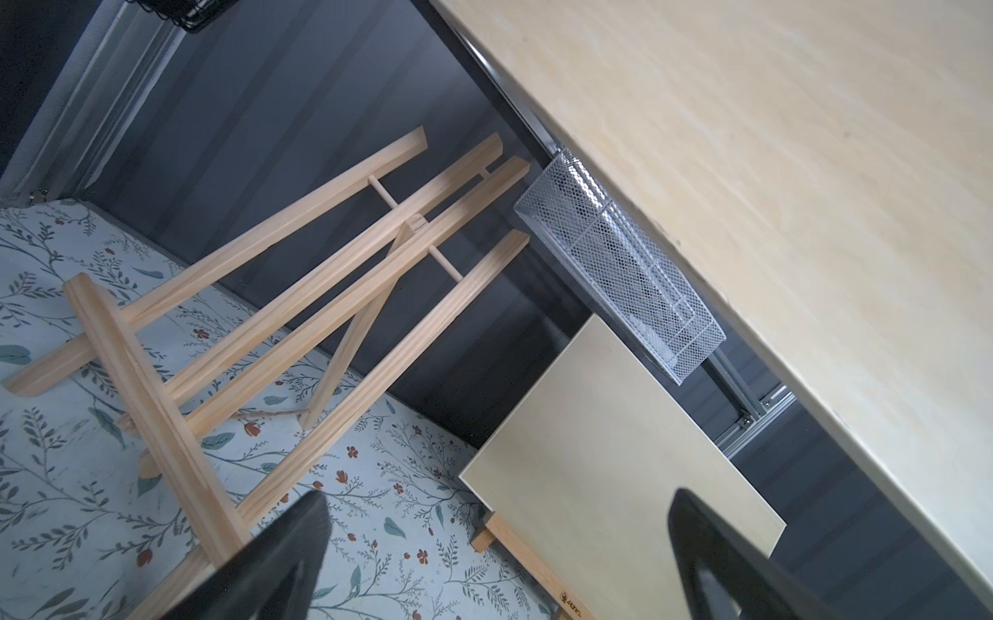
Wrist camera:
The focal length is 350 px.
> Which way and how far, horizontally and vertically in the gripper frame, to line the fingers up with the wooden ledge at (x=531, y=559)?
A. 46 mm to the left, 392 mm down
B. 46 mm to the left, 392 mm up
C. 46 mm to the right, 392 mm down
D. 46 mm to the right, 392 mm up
C. 46 mm to the right, 392 mm down
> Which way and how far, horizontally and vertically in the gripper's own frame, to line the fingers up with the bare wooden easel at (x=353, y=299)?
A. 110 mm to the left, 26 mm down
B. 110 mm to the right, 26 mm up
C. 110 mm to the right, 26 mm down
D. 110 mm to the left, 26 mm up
A. 110 mm to the left, 26 mm down
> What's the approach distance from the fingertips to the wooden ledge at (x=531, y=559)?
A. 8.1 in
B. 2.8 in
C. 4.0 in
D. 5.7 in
A. 8.1 in
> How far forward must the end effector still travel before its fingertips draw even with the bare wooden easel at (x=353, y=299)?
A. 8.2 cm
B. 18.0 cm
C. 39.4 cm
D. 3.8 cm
B. 18.0 cm
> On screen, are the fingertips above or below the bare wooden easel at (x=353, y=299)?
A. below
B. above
A. below
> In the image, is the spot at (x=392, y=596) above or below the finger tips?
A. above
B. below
B. below
